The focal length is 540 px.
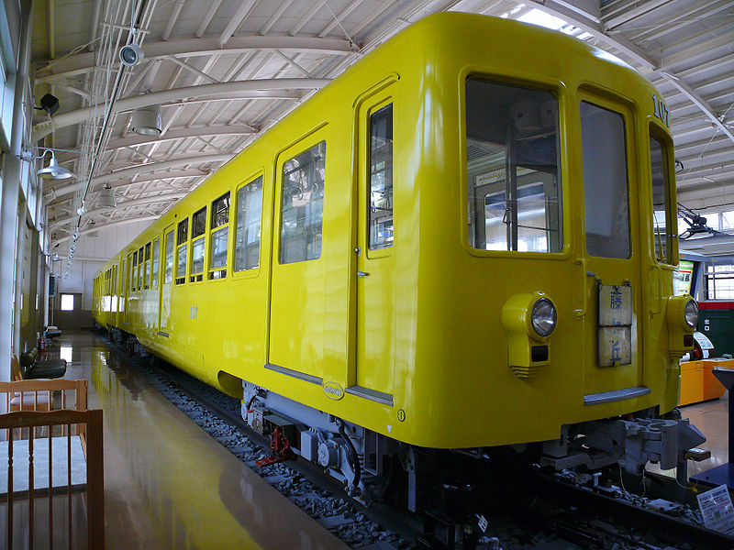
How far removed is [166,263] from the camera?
8.55m

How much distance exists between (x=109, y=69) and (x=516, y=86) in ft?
23.7

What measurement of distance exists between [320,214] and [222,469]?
2.56 metres

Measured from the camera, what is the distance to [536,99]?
121 inches

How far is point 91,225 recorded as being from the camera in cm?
3141

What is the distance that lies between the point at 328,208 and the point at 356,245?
0.44 meters

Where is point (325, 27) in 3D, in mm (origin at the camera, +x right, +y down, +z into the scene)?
(-802, -4748, 10461)

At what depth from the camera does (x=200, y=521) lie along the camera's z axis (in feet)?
12.0

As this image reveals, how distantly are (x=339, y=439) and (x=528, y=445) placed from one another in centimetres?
119

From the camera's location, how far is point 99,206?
20.8m

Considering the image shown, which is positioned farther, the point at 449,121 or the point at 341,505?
the point at 341,505

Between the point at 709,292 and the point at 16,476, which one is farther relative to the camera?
the point at 709,292

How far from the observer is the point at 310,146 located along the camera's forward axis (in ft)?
12.9

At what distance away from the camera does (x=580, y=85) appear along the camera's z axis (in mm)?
3176

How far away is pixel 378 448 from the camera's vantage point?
325 centimetres

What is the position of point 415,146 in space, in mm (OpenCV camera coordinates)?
(249, -665, 2812)

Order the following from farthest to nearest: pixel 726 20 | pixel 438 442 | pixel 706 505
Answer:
pixel 726 20 → pixel 706 505 → pixel 438 442

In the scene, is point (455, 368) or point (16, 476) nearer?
point (455, 368)

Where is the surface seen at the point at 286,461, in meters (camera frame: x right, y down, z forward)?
(-0.74, 1.71, 5.00)

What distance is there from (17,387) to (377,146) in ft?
10.6

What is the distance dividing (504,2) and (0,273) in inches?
337

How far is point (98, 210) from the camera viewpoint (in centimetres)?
2678

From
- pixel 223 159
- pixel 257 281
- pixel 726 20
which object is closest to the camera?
pixel 257 281
